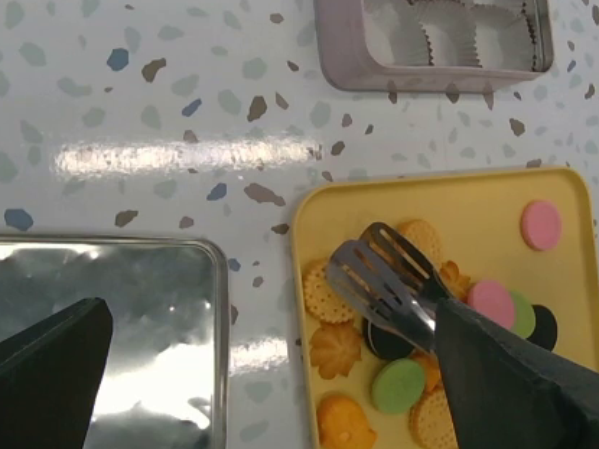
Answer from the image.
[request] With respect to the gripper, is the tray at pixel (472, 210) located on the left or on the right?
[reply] right
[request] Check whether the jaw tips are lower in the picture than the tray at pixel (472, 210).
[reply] yes
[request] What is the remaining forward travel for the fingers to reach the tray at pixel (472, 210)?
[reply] 233 mm
